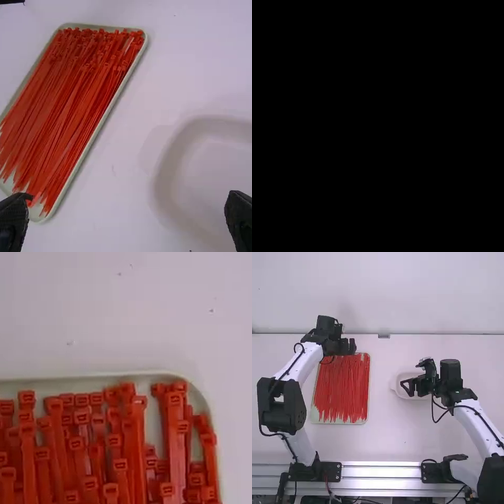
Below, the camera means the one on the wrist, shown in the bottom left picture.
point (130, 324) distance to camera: 0.276 metres
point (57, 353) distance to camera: 0.259 metres
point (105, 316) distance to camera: 0.273 metres
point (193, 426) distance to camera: 0.265 metres
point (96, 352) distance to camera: 0.266 metres
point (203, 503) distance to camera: 0.240 metres
